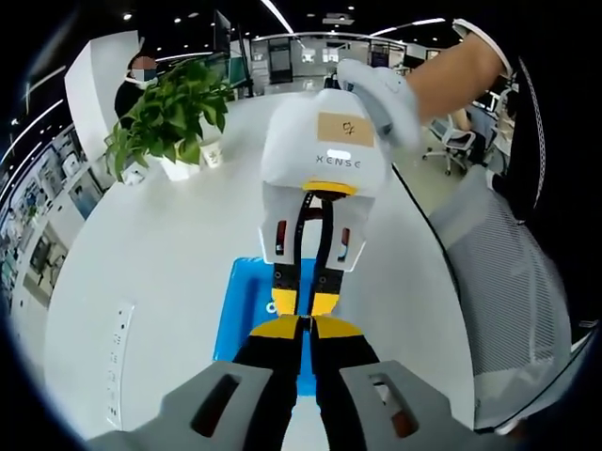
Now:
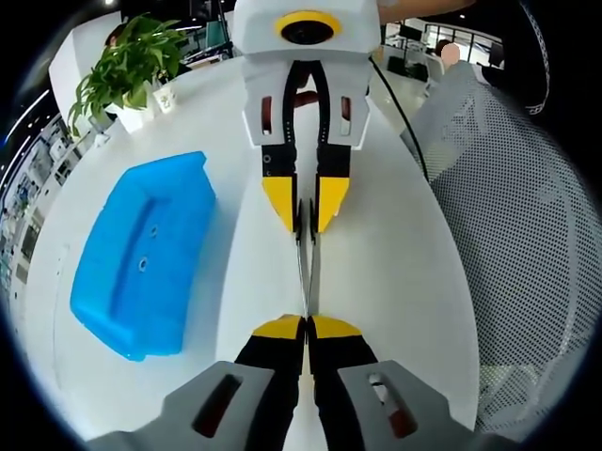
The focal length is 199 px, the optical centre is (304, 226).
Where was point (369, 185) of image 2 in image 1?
[411, 270]
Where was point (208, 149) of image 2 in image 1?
hidden
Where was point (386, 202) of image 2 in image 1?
[421, 281]
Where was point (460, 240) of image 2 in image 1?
[462, 296]
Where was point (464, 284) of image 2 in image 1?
[462, 325]
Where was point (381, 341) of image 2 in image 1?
[421, 358]
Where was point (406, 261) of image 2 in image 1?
[432, 316]
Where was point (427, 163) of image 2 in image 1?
[444, 241]
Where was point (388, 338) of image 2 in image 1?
[424, 356]
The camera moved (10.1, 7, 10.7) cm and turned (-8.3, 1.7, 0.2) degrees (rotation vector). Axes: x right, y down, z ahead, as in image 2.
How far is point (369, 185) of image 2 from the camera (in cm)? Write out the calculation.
Same point in image 1: (411, 270)
Lens distortion: too large to triangulate
Depth by eye ≈ 19.1 cm
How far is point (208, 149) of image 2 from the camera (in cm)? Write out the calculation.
Same point in image 1: hidden, so can't triangulate
Depth by eye ≈ 24.2 cm
